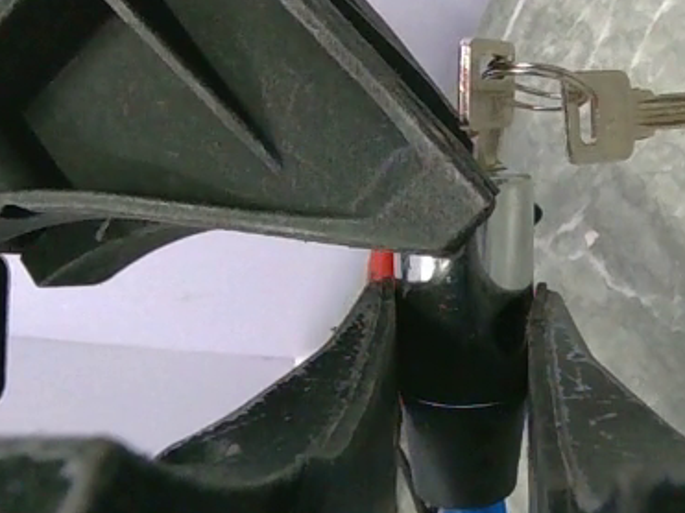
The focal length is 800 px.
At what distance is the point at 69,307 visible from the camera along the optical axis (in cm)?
68.5

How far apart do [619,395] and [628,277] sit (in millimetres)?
228

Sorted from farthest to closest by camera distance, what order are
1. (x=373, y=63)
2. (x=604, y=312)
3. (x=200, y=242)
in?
(x=200, y=242) > (x=604, y=312) > (x=373, y=63)

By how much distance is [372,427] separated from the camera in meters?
0.084

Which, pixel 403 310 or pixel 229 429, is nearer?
pixel 229 429

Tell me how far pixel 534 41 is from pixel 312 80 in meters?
0.305

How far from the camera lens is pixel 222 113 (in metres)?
0.135

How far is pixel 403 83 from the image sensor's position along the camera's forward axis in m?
0.133

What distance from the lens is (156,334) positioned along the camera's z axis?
718mm

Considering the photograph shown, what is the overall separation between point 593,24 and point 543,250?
10.8 cm

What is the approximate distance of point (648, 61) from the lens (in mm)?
308

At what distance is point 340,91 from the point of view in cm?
13.0

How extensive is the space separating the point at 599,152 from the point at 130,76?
0.088 m

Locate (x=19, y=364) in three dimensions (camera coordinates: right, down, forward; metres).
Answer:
(-0.243, 0.082, 0.685)

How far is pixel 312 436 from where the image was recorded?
3.23 inches

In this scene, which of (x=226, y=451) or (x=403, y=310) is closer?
(x=226, y=451)

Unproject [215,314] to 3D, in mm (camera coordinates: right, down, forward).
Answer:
(-102, 48, 710)
